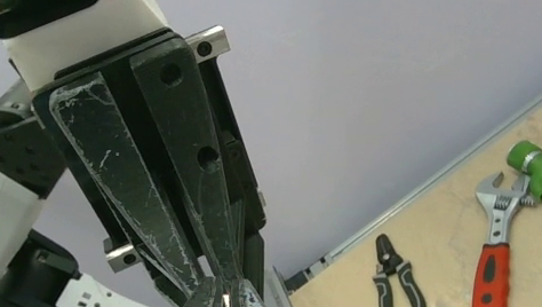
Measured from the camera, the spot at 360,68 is 0.737 metres away.
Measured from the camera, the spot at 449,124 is 0.803 metres away.
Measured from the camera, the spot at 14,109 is 0.279 metres away.
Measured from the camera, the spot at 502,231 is 0.606 metres away.
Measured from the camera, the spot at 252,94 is 0.711 metres away.
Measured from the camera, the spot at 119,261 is 0.223 metres away.
